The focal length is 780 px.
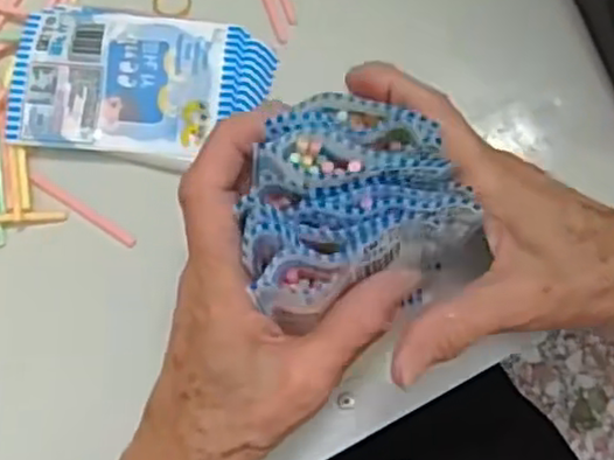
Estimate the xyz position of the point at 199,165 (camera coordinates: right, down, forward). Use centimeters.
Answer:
(-3.7, -2.3, 27.3)

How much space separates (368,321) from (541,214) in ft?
0.247

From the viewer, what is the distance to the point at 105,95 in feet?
1.232

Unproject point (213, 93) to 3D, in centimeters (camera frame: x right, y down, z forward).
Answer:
(-4.4, -6.5, 36.9)

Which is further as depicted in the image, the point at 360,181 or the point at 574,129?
the point at 574,129

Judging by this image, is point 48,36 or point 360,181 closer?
point 360,181

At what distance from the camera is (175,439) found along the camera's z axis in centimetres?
28.9

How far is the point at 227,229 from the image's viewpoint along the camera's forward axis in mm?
270

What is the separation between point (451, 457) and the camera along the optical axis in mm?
512

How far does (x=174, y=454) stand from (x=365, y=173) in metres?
0.122

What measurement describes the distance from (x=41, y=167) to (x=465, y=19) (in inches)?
8.49

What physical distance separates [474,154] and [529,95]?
95 millimetres

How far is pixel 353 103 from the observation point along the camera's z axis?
267 mm

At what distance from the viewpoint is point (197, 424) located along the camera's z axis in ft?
0.940

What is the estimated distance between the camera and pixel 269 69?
1.236 ft

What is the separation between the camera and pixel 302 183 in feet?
0.866

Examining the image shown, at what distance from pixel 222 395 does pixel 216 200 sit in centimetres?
6.9

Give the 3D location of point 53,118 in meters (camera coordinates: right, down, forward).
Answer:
(-0.119, -0.053, 0.376)

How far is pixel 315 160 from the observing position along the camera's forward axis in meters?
0.263
